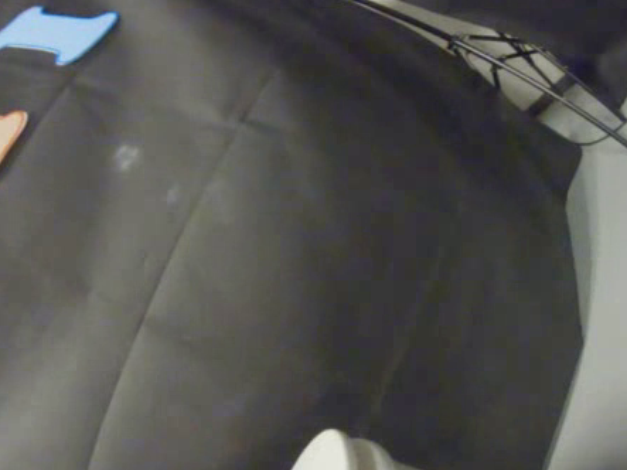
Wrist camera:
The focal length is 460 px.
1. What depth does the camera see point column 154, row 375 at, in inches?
21.1
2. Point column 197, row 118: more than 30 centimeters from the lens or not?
Yes.
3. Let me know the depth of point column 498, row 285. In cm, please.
62.3
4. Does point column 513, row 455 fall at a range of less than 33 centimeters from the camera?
No.
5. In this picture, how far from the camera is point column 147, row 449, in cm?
50.5
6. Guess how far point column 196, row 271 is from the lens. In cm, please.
58.0
